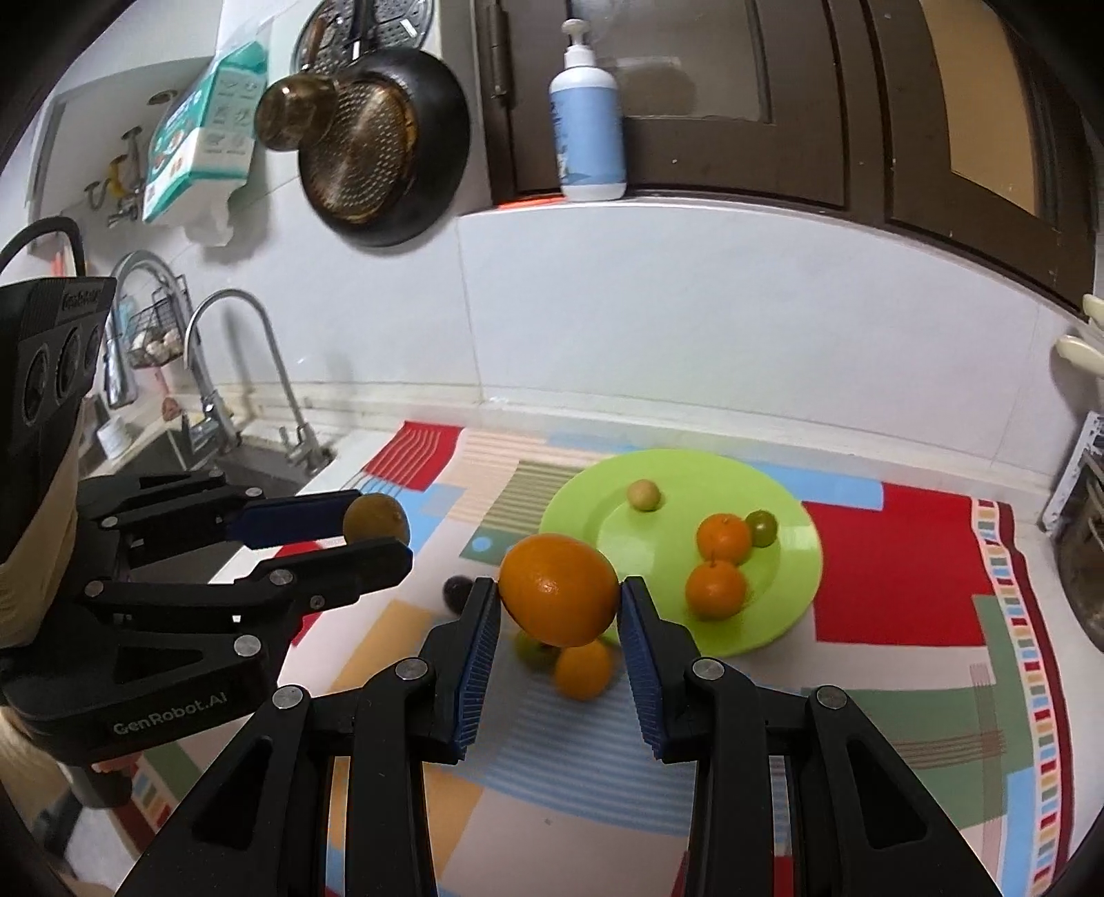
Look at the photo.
Subtracting the camera distance of the orange at (561, 590) from that of the dark fruit at (454, 586), is the result positive or negative? Format: JSON
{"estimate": "positive"}
Someone ordered these by distance from the lens, farthest first: the orange at (561, 590), then the dark fruit at (454, 586). Is that correct or wrong? Format: JSON
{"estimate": "wrong"}
